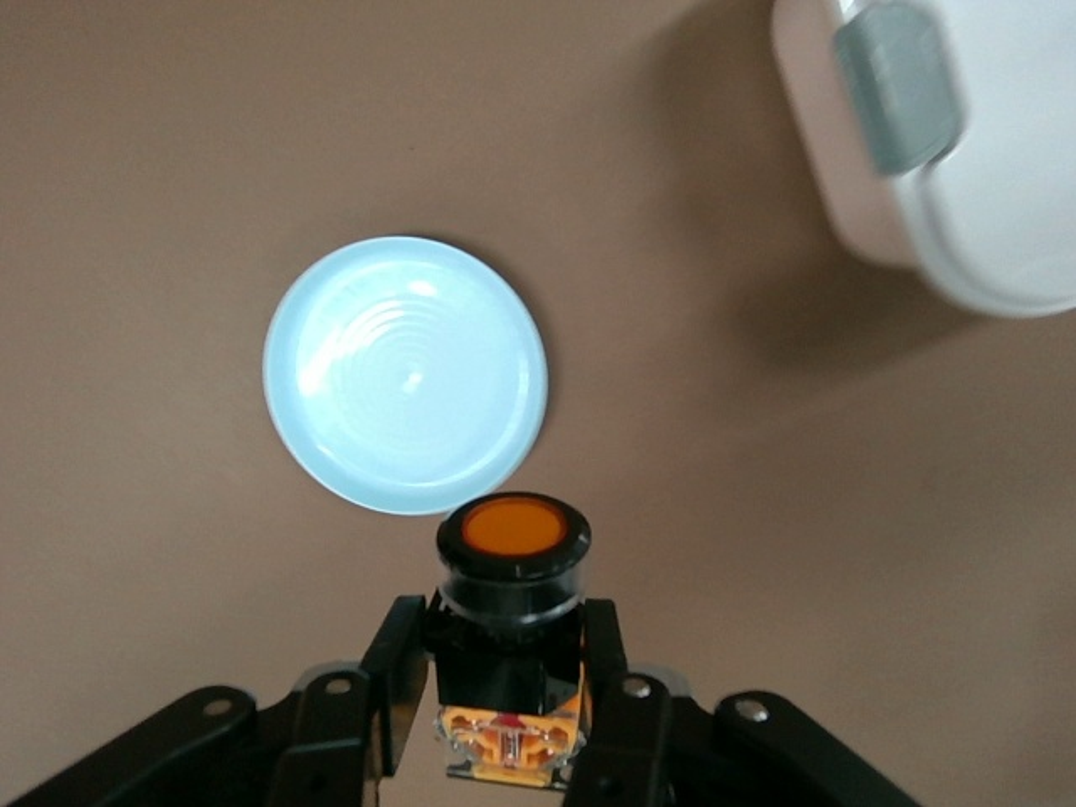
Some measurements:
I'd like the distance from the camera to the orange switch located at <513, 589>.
13.3 centimeters
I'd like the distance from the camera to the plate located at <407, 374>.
43.8 centimeters
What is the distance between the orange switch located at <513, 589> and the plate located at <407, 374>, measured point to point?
32.2 centimeters
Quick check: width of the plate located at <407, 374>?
18.8 centimeters
